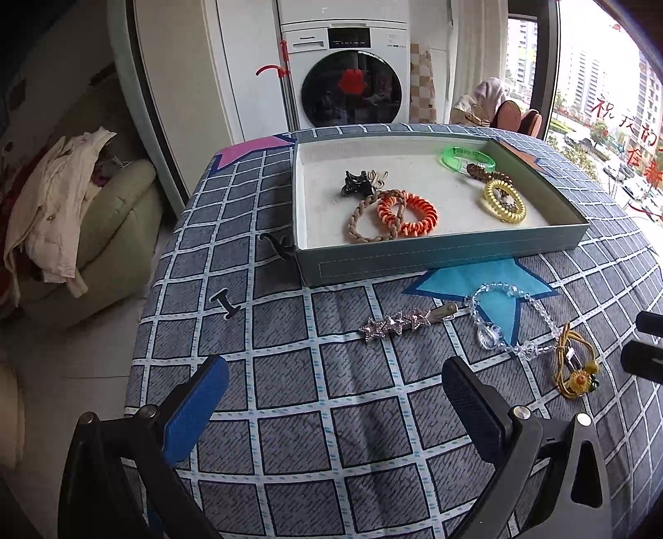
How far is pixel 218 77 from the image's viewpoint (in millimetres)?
619

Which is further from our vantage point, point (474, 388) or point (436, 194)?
point (436, 194)

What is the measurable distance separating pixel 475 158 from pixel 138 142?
3.923ft

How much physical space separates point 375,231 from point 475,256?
0.084 metres

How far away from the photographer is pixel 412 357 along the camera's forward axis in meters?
0.141

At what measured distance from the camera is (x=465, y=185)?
0.252m

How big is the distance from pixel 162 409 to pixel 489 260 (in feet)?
0.738

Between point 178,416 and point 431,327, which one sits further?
point 431,327

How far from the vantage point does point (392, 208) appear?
22.6 centimetres

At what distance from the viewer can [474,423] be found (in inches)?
2.85

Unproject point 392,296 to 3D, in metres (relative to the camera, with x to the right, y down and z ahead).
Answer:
(0.039, 0.009, 0.169)

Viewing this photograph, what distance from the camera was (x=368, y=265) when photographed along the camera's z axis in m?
0.168

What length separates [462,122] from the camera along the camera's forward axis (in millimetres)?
833

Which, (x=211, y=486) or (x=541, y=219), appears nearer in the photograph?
(x=211, y=486)

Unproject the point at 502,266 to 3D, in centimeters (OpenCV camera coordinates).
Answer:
(13.9, -1.4, 17.7)

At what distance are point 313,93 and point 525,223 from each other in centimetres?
114.0

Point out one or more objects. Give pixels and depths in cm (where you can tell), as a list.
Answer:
- washing machine [348, 70]: 87.1 cm
- clear bead bracelet [509, 314]
- tray [439, 253]: 16.6 cm
- star hair clip [395, 324]: 14.8 cm

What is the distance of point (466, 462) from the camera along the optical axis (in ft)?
0.320
